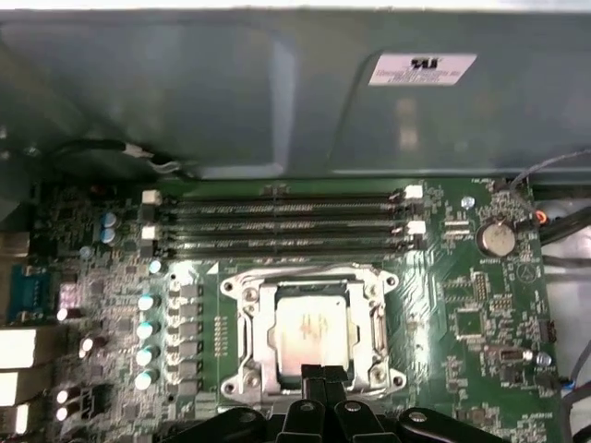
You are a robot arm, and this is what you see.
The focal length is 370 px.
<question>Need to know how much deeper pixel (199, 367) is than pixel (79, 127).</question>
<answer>The depth of pixel (199, 367) exceeds that of pixel (79, 127) by 4.8 centimeters.</answer>
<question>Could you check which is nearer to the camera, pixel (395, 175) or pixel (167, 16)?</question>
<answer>Out of pixel (395, 175) and pixel (167, 16), closest to the camera is pixel (167, 16).</answer>
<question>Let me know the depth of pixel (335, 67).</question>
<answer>Looking through the camera, pixel (335, 67) is about 11.4 centimeters away.</answer>
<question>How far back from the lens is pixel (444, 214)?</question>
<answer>The camera is separated from pixel (444, 214) by 22.3 centimeters.</answer>
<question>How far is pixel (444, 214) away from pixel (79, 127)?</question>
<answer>The estimated distance from pixel (79, 127) to pixel (444, 214) is 19.9 centimeters.</answer>
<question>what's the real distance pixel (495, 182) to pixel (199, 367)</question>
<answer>Taking depth into account, pixel (495, 182) and pixel (199, 367) are 20.9 centimeters apart.</answer>
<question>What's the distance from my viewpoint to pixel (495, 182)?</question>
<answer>The distance from the camera to pixel (495, 182) is 22.8 centimeters.</answer>
